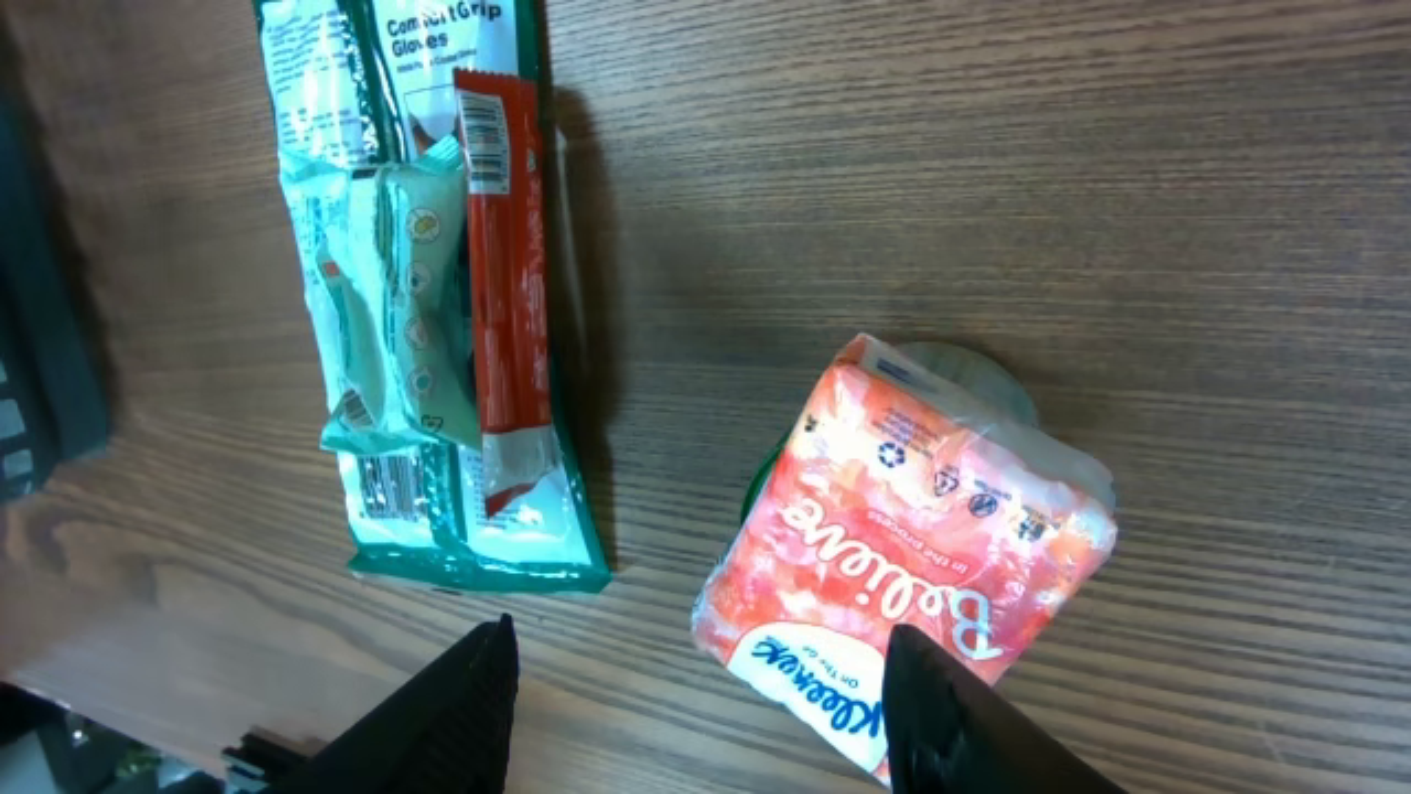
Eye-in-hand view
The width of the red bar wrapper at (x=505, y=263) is 2.5 cm.
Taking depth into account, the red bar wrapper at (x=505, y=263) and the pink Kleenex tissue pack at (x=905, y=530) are 17.3 cm apart.
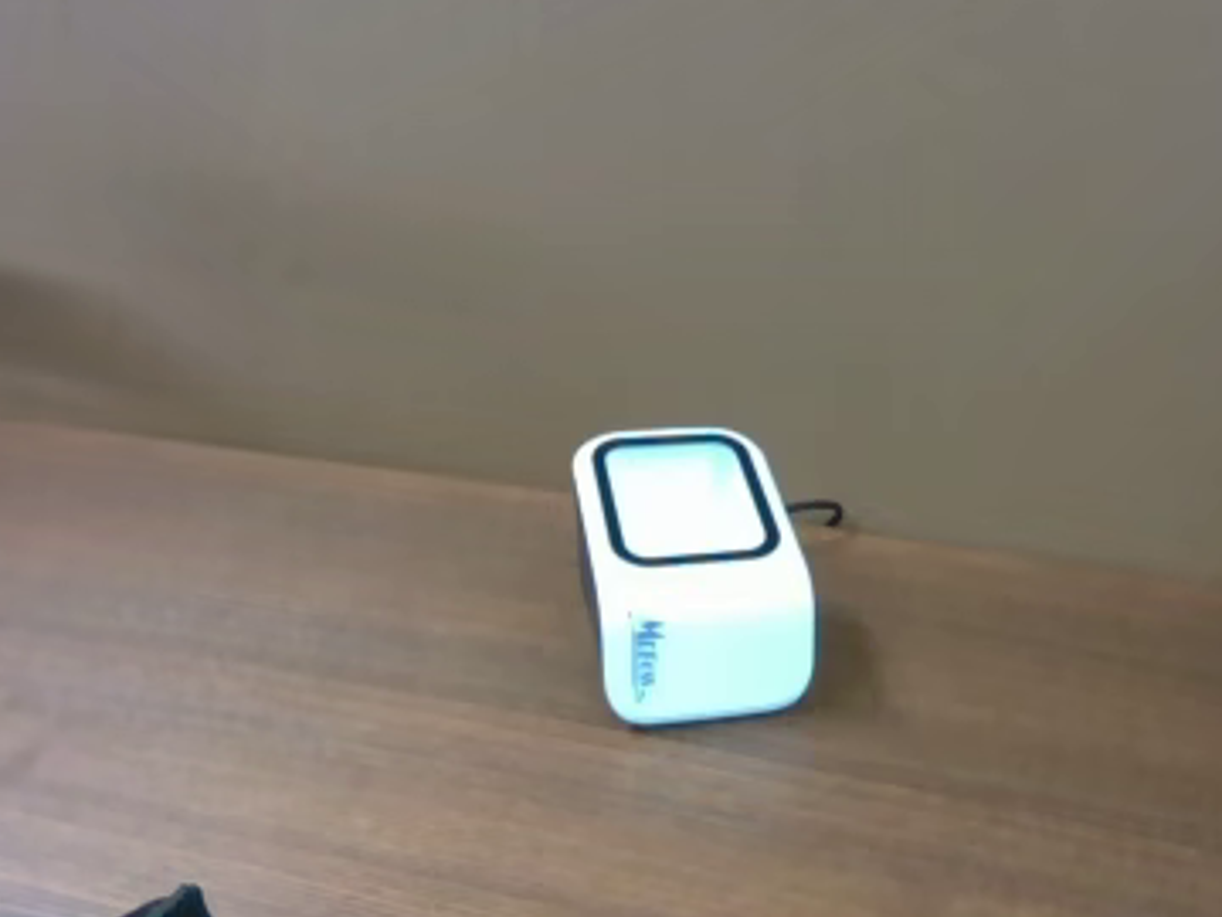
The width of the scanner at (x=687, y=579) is 9.2 cm.
